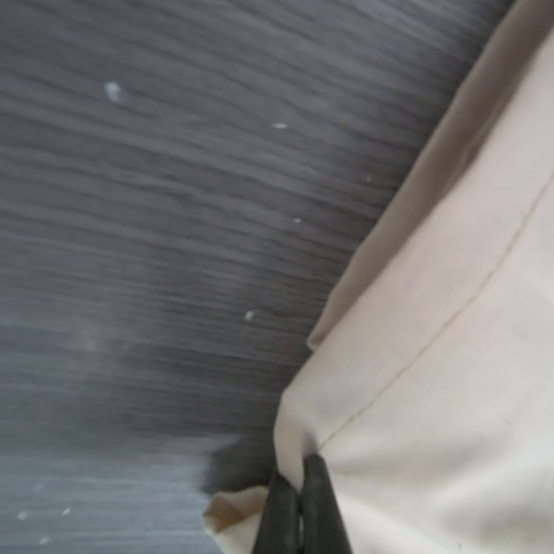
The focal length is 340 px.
Lining the jaws up with the beige cloth at [530, 397] requires a translation of 2.6 inches right and 0.7 inches up.
